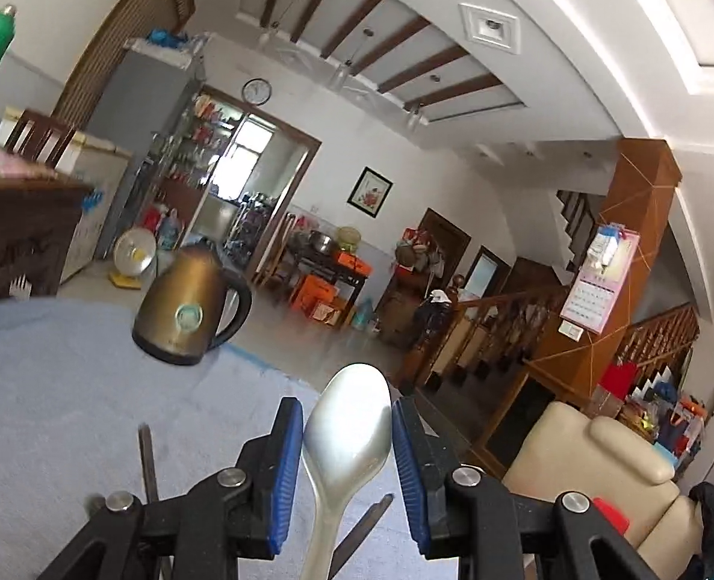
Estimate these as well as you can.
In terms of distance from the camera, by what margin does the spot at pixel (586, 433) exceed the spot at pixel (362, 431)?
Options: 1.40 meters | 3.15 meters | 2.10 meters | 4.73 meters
1.40 meters
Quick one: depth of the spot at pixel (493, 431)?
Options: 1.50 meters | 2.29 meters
2.29 meters
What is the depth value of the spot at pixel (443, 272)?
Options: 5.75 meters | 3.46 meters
5.75 meters
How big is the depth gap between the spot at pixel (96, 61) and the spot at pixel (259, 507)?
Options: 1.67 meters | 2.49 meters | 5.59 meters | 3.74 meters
1.67 meters
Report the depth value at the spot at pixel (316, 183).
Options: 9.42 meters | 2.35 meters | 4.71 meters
4.71 meters
